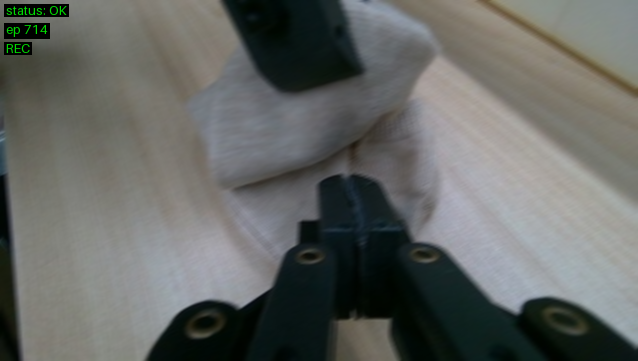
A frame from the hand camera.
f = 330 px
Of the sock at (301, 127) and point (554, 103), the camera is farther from point (554, 103).
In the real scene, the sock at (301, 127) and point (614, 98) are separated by 13.5 cm, point to point.
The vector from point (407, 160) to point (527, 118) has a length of 6.8 cm.
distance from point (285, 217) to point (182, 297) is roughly 4.6 cm
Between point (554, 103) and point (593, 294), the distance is 7.7 cm.
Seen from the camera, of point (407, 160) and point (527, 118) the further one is point (527, 118).
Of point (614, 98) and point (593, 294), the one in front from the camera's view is point (593, 294).
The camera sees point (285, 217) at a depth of 10.1 cm.
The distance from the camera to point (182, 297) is 11.0 cm.
